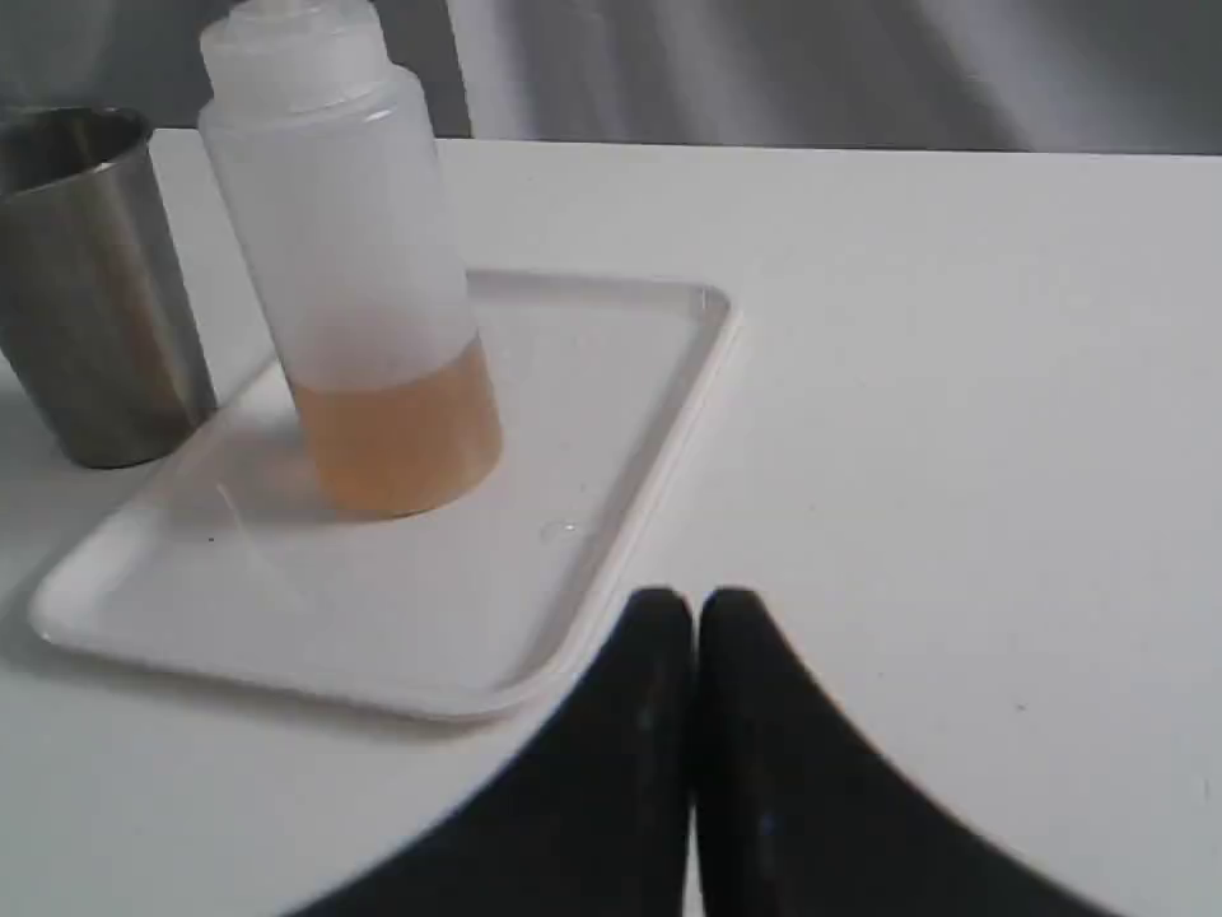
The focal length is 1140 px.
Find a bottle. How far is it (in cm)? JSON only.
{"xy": [317, 135], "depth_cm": 33.7}
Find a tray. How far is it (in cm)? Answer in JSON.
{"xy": [419, 615], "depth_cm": 37.3}
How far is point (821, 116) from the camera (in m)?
1.08
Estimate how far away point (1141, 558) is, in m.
0.38
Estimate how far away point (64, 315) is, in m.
0.41
